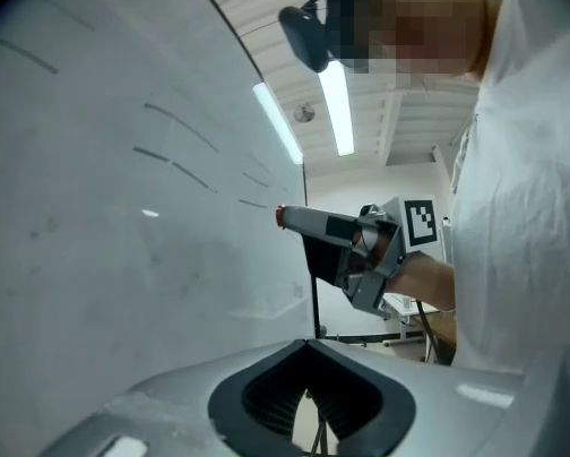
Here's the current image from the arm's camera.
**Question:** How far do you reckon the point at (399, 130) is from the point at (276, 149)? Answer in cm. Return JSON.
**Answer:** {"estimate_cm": 282.3}

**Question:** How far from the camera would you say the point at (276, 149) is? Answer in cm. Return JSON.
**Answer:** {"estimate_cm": 49.0}

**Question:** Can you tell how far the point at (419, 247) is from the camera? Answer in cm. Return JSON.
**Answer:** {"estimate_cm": 16.6}

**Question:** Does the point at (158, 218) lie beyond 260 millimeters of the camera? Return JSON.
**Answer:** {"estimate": false}

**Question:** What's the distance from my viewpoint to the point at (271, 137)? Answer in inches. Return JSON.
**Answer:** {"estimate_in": 18.4}

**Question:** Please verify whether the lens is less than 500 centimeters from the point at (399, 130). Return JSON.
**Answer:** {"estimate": true}

